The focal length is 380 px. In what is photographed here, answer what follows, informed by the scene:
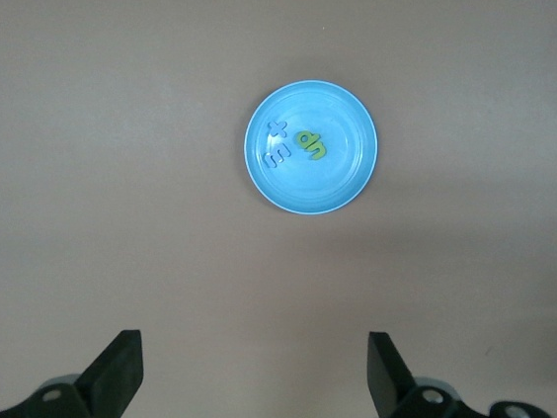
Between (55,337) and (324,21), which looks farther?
(55,337)

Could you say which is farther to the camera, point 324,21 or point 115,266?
point 115,266

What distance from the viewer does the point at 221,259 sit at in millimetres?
630

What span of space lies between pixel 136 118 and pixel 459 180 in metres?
0.52

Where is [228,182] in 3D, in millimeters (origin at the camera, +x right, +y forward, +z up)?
(-79, 610, 42)

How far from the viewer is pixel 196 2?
0.57 m

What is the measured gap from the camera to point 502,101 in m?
0.59

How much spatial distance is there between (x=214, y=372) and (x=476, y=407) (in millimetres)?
469

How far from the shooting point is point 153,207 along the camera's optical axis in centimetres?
61.6

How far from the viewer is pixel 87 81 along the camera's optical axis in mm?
585

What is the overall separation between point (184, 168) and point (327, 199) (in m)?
0.23

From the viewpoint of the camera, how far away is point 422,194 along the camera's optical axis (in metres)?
0.61

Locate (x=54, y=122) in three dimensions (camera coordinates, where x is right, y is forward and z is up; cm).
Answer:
(-35.0, 59.5, 13.6)

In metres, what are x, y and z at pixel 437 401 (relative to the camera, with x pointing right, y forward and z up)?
(0.042, 0.102, -0.052)

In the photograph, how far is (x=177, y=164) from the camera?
0.61 metres

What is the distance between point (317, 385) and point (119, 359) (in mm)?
610

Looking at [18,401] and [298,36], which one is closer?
[298,36]

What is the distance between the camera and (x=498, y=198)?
613 millimetres

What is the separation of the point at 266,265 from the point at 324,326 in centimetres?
14.6

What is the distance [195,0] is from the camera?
56.7 centimetres

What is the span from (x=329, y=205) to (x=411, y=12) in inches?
12.36
